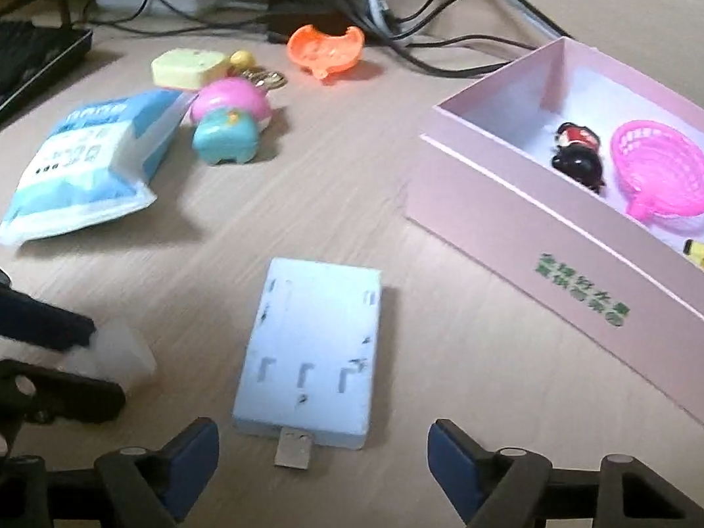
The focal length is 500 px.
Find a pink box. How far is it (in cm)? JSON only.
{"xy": [597, 287], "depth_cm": 19.5}
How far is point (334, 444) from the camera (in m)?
0.178
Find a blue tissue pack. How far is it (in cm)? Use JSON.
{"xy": [94, 166], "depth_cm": 21.8}
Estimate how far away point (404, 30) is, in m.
0.420
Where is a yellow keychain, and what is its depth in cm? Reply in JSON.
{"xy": [187, 66], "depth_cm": 32.1}
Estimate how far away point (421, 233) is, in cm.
25.4
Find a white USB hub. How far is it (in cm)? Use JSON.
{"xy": [311, 350], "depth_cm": 18.5}
